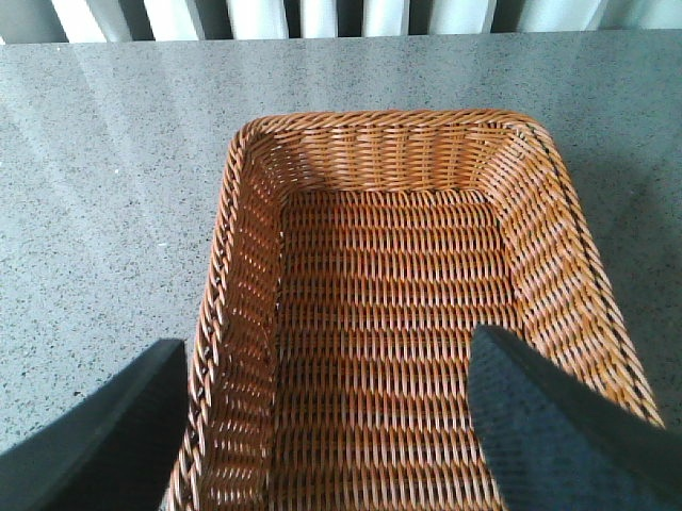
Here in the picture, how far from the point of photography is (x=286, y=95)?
536 mm

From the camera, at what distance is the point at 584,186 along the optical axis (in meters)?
0.455

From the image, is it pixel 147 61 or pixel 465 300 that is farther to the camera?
pixel 147 61

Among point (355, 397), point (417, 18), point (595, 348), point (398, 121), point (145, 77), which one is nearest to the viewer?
point (595, 348)

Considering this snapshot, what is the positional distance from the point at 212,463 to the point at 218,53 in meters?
0.449

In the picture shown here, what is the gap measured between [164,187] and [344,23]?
11.54 inches

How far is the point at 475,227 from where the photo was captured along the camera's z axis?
409 mm

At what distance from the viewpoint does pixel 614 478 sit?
0.067 meters

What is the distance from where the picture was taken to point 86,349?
36.5 centimetres

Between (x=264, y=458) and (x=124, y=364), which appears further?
(x=124, y=364)

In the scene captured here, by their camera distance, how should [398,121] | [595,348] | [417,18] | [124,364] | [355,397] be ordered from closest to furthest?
[595,348]
[355,397]
[124,364]
[398,121]
[417,18]

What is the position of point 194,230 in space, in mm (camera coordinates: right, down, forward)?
(-120, -1, 426)

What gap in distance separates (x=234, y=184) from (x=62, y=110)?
26.6cm

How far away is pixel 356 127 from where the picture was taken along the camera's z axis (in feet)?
1.353

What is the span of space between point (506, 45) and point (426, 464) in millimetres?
466

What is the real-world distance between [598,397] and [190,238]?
0.375m

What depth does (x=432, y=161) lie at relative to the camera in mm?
426

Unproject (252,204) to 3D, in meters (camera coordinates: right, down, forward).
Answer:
(-0.067, -0.020, 0.388)

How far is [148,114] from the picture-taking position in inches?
20.30

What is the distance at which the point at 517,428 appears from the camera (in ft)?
0.305

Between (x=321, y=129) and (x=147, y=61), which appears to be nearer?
(x=321, y=129)

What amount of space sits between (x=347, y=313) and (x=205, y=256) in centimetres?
12.5

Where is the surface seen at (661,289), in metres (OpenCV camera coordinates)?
(0.237, 0.042, 0.391)
